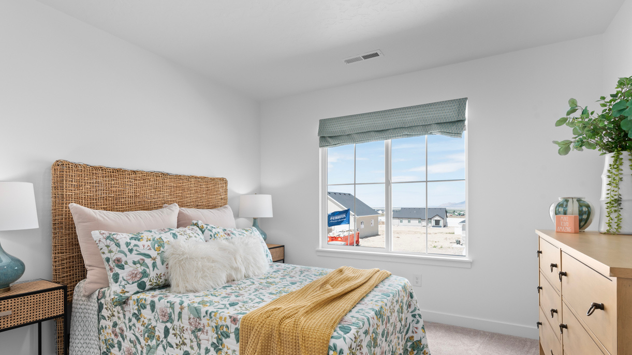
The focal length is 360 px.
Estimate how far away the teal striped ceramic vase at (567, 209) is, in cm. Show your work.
Edge pixels: (549, 214), (594, 214)
Physical span ≈ 26.7 cm
Apparent span = 594 - 549 = 45 px
Distance from the camera = focal length × physical span / apparent span = 360 × 26.7 / 45 = 213.6 cm
